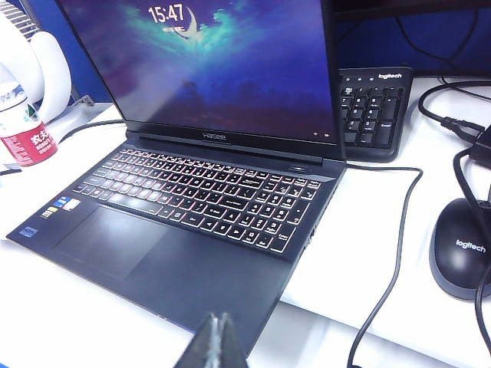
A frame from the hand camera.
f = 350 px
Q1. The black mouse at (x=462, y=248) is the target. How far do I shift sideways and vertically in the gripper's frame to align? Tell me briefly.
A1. Shift 17 centimeters right and 10 centimeters down.

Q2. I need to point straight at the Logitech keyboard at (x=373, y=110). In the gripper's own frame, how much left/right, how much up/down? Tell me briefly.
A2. Move the gripper 16 centimeters right and 7 centimeters down.

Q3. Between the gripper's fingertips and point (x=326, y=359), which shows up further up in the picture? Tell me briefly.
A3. In the picture, the gripper's fingertips appear further up.

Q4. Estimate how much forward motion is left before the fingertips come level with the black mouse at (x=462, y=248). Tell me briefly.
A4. About 14 centimeters.

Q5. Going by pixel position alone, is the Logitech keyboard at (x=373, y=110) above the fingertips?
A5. Yes.

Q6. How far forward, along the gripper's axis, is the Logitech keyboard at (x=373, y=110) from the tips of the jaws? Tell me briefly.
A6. Still 37 centimeters.

